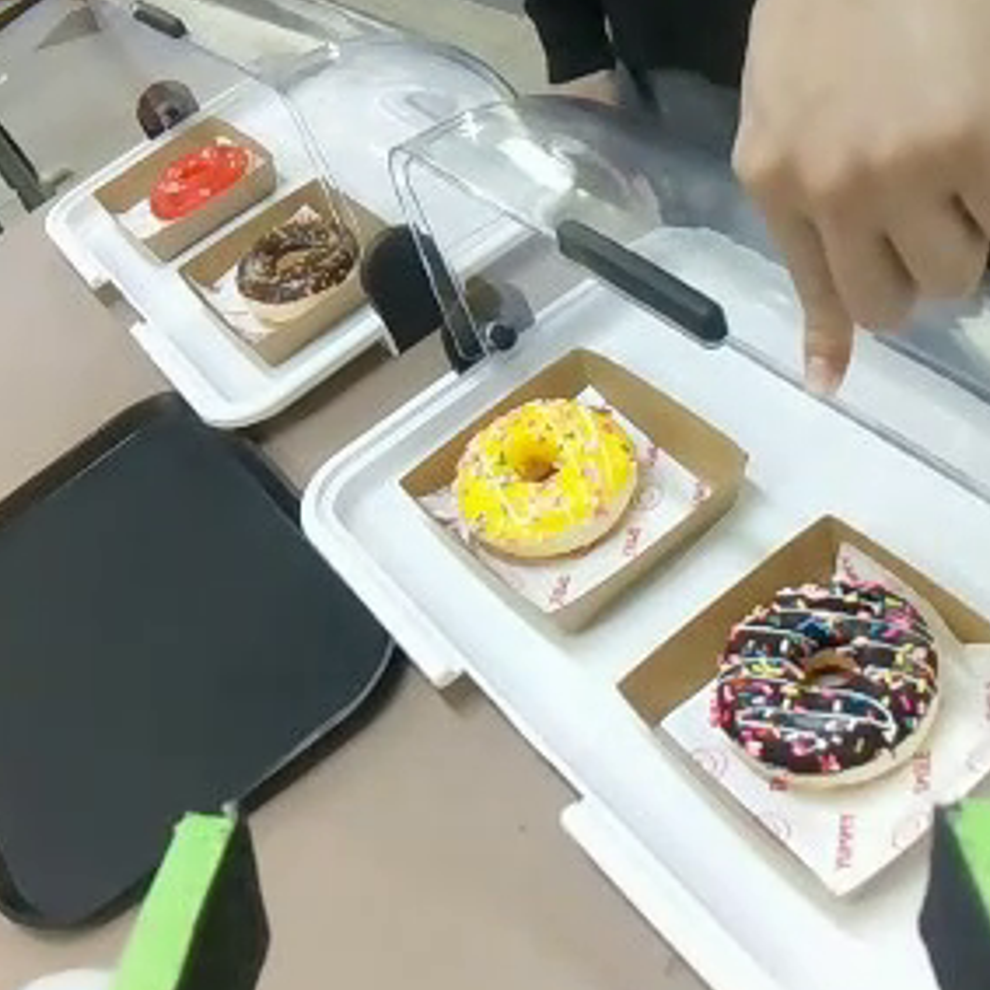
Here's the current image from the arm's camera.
1. Do you know how wide the yellow donut seen at (547,474) is? (in inches)
3.4 inches
2. Report the point-to-point distance between the yellow donut seen at (547,474) and the black tray seen at (134,648). (in inches)
9.8 inches
3. Estimate the distance from the camera to the yellow donut seen at (547,474). (in inches)
24.2 inches
